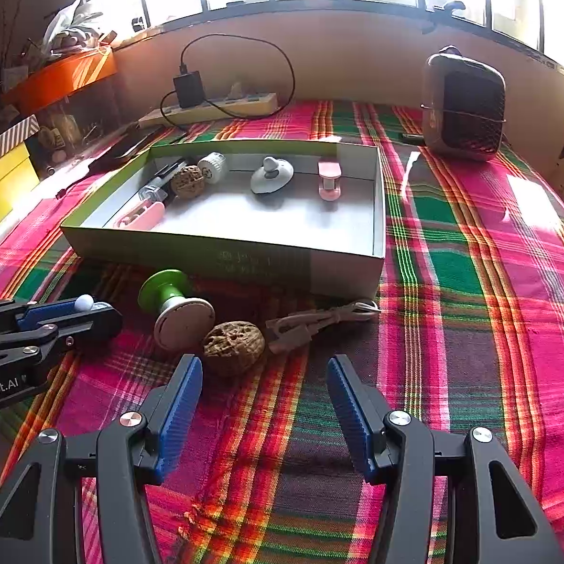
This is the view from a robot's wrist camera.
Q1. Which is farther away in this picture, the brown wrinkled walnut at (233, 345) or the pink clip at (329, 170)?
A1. the pink clip

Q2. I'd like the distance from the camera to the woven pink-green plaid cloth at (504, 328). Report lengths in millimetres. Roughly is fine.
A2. around 134 millimetres

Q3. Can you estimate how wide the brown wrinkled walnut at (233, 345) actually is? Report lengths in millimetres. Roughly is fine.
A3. around 28 millimetres

